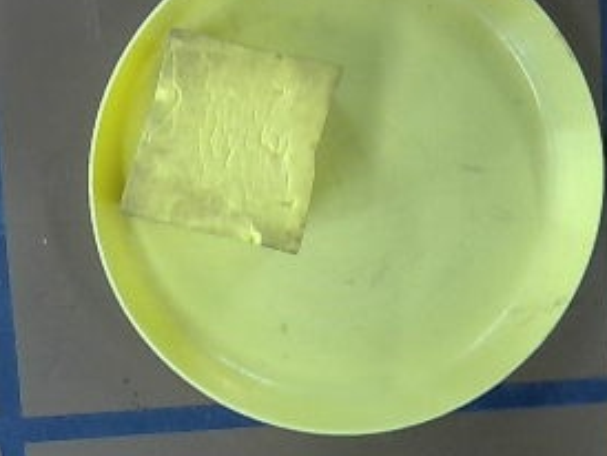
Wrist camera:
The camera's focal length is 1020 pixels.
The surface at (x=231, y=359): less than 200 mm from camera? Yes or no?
No.
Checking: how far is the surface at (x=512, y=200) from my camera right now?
Roughly 394 mm.
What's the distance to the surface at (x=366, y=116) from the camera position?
Roughly 384 mm.
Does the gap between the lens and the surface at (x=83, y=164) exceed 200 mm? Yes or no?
Yes.
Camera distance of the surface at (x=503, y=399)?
Roughly 404 mm.
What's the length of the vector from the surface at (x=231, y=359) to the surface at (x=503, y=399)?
Roughly 106 mm.
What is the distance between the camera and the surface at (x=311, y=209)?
Roughly 385 mm.
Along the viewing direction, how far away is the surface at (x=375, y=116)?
Roughly 385 mm.
